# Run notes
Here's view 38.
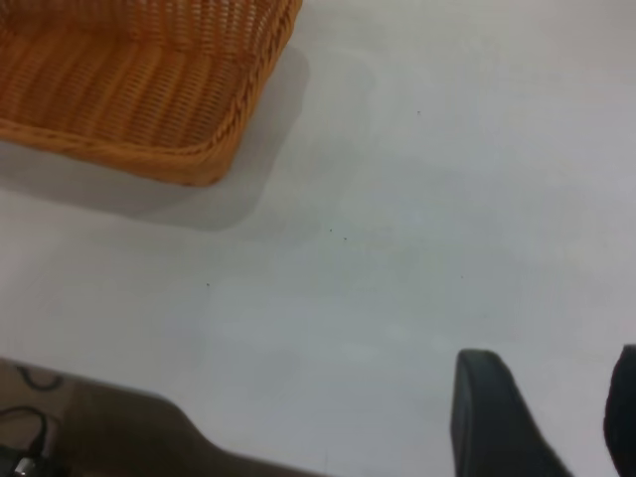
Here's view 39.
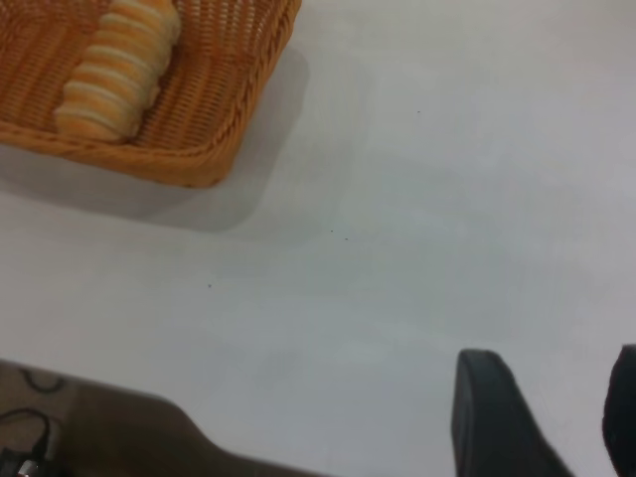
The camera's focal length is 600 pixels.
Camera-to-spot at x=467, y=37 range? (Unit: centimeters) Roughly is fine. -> 56 cm
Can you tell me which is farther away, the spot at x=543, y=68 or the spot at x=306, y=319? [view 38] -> the spot at x=543, y=68
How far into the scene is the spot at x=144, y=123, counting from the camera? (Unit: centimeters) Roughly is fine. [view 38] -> 51 cm
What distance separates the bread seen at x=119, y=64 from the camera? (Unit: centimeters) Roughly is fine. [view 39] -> 47 cm
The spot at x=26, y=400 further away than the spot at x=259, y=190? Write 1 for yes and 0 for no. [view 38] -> 1
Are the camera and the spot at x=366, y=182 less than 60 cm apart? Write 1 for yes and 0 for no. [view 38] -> 1
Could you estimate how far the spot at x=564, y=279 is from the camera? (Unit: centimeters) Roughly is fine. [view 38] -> 46 cm
